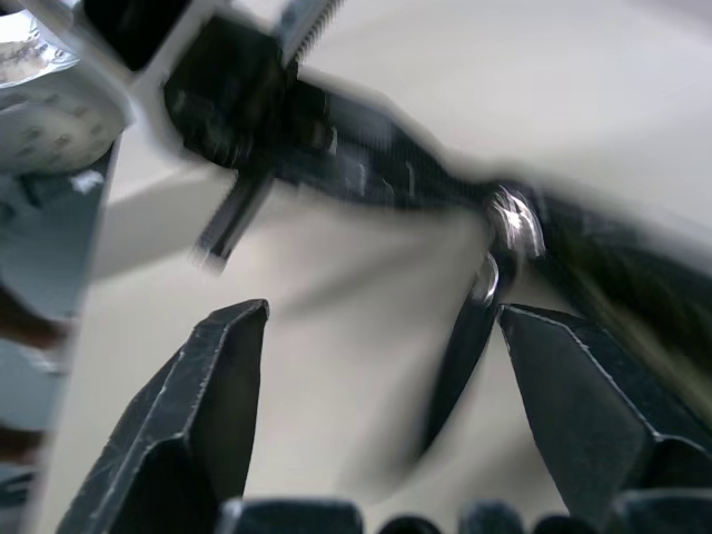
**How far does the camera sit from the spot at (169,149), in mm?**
153

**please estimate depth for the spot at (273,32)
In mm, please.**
139

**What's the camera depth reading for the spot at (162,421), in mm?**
61

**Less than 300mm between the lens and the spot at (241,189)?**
yep

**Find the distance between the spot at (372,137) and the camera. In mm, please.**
144

